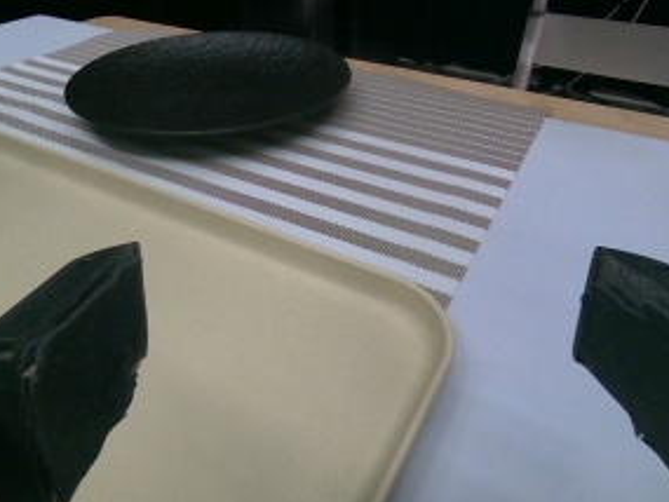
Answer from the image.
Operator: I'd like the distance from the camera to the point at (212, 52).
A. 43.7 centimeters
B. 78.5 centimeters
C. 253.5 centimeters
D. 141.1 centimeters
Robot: A
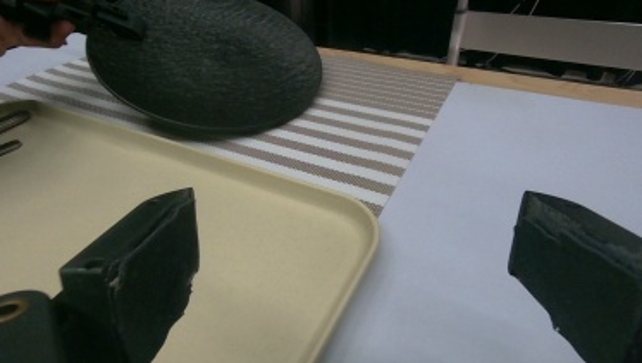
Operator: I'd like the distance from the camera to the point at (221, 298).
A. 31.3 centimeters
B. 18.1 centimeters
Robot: B
